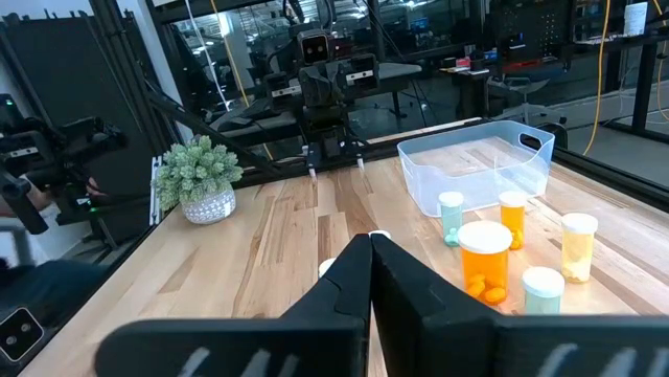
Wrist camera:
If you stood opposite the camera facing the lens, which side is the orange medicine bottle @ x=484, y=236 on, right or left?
left

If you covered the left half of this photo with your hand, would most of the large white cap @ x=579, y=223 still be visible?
yes

